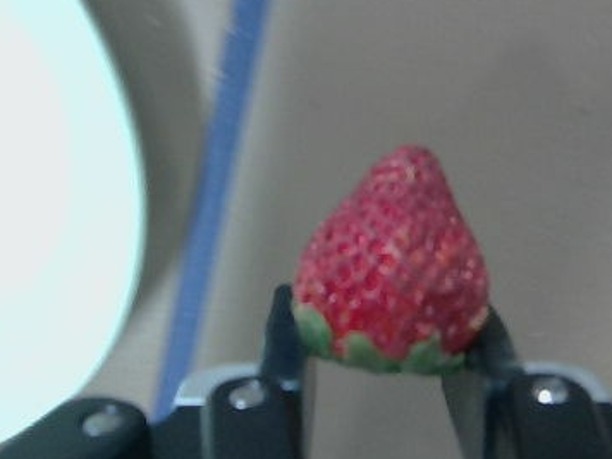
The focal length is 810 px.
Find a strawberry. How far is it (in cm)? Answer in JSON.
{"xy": [389, 286], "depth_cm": 12.4}
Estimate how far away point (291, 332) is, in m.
0.134
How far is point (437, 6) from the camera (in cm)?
19.0
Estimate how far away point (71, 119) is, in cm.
20.4
